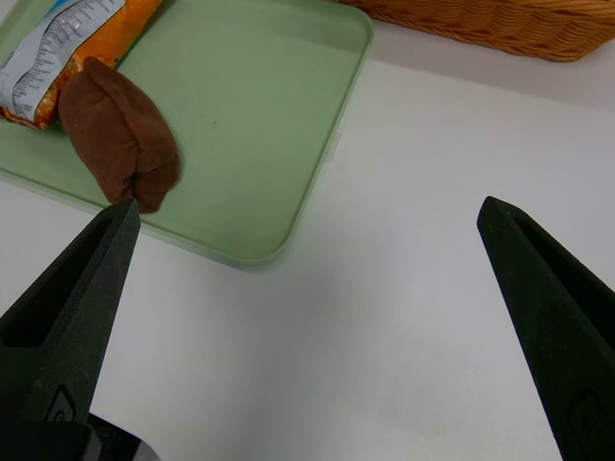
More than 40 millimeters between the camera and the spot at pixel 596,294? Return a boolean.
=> true
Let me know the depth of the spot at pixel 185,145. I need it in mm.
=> 387 millimeters
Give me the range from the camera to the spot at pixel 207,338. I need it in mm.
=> 331 millimeters
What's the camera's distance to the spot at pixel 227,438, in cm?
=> 30.6 centimeters
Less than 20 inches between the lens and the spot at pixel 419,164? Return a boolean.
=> true
